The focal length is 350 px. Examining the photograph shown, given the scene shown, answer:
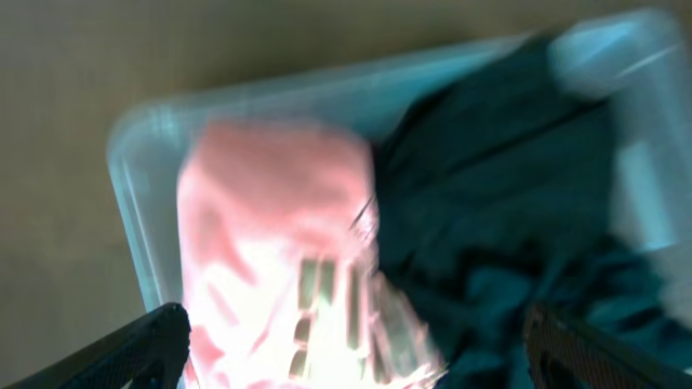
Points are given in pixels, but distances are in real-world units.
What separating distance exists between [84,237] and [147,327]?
27.4 cm

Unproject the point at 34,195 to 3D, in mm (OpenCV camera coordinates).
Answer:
(-258, 0, 285)

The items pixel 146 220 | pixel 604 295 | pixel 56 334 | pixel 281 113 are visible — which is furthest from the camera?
pixel 56 334

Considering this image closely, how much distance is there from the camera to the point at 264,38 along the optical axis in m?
0.337

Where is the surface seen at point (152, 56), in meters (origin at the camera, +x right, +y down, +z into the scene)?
(-0.176, -0.124, 0.315)

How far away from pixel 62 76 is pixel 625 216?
1.597 feet

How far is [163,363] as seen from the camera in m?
0.084

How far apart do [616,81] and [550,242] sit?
14.5 centimetres

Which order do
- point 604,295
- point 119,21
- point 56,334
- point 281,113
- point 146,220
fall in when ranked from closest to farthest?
1. point 146,220
2. point 281,113
3. point 604,295
4. point 56,334
5. point 119,21

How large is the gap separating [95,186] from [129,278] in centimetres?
8.3

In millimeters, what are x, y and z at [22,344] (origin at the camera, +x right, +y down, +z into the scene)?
(-256, 118, 274)

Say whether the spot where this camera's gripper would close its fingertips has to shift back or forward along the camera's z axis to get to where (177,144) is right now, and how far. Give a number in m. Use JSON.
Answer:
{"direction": "forward", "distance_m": 0.100}

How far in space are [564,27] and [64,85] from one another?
1.721ft

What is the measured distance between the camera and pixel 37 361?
275 mm

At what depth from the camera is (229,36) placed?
0.331 meters

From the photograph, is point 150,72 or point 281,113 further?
point 150,72

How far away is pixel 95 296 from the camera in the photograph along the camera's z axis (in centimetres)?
28.7

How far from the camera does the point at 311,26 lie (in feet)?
1.144

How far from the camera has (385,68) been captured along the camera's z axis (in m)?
0.360

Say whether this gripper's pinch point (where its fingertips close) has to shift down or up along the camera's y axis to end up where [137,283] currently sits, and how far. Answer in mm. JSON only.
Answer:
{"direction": "down", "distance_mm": 42}

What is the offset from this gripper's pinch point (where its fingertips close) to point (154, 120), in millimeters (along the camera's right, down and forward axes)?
(-99, -72, 85)

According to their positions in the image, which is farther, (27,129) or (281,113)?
(27,129)

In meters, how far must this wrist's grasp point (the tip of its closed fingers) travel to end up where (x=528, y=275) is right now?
0.205

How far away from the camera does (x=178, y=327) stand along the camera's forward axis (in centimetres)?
9.2

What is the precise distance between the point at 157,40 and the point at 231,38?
0.066 metres

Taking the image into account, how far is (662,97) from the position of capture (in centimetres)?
26.3

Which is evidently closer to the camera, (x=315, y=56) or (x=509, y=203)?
(x=509, y=203)
